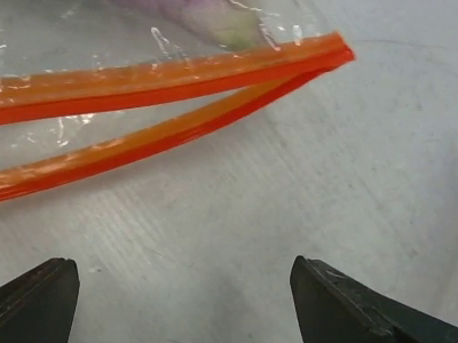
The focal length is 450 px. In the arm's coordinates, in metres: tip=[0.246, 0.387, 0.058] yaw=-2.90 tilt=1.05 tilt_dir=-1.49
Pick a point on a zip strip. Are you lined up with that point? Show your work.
Zip strip: pixel (50, 94)
Spot straight below the gripper: (150, 266)
Offset right in the picture ≈ -0.042 m
Offset up in the picture ≈ 0.048 m
Picture right, in the arm's axes = (cos(yaw), sin(yaw)) = (cos(-2.90), sin(-2.90)) = (-0.971, -0.239)
Picture up, in the arm's axes = (-sin(yaw), cos(yaw)) = (0.239, -0.971)
Move = offset right × picture right + offset up × picture up = -0.042 × (-0.971, -0.239) + 0.048 × (0.239, -0.971) = (0.052, -0.037) m
Goal = tip + move = (0.246, 0.387) + (0.052, -0.037) = (0.298, 0.350) m
Distance to move = √(0.052² + (-0.037)²) = 0.064 m
Lined up (within 0.02 m)? 0.064 ≥ 0.02, so no
